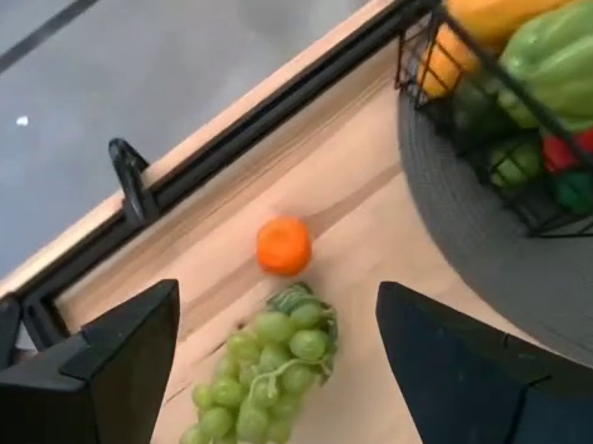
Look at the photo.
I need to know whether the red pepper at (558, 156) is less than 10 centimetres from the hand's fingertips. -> No.
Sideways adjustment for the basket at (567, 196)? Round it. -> Right by 20 centimetres.
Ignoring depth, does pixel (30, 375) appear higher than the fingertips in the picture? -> No.
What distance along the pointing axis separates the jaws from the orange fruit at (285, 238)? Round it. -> About 18 centimetres.
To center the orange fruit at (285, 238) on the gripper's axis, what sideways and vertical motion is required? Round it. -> Right by 1 centimetre and down by 5 centimetres.
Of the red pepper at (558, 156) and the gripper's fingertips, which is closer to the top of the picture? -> The red pepper at (558, 156) is closer to the top edge than the gripper's fingertips.
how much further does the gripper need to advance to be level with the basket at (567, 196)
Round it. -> About 16 centimetres.
